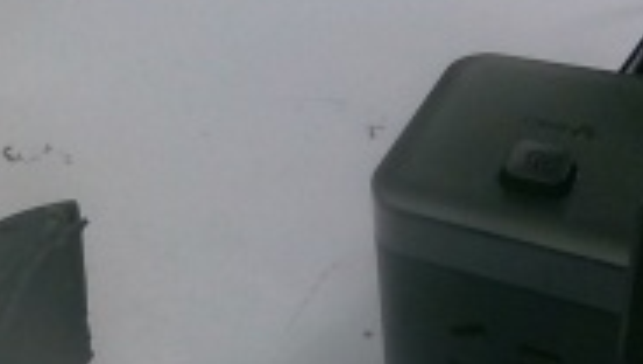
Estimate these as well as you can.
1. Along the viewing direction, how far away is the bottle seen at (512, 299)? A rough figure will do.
I don't see a bottle.
2. Point to a cube, then give the depth in millimeters.
(553, 243), 131 millimeters
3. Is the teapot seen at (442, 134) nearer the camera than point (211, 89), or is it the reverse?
I'd need a view that shows the teapot, and this one doesn't.
